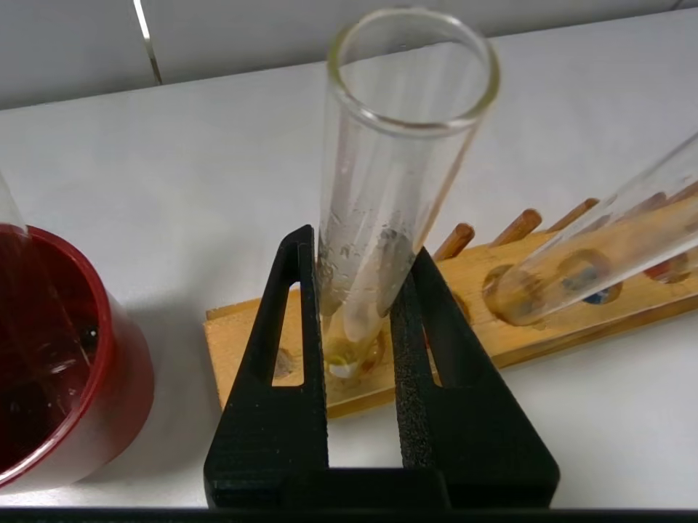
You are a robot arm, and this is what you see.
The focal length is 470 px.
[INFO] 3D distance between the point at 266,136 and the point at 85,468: 0.198 m
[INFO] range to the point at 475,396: 0.081 m
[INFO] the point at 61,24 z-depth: 0.235 m
